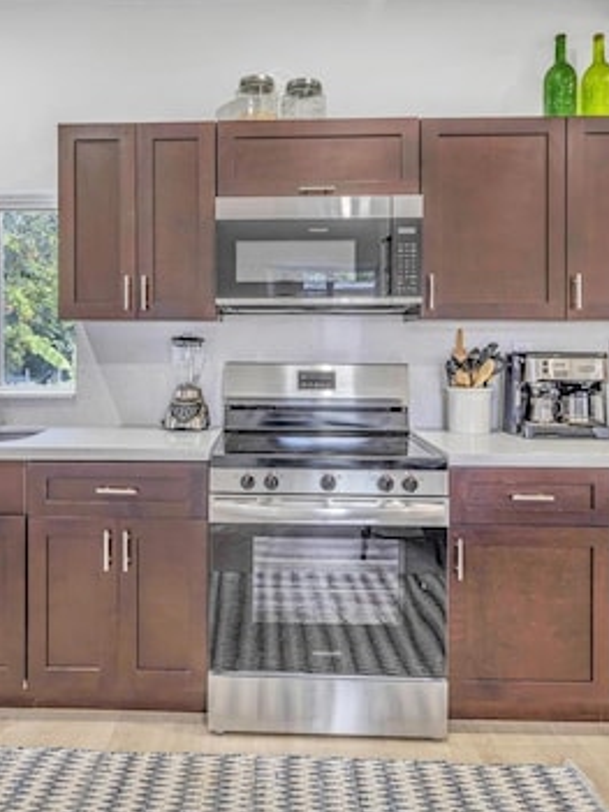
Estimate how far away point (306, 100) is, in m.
3.17
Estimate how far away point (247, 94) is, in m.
3.18
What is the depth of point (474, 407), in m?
3.18
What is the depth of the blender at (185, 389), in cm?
330.5
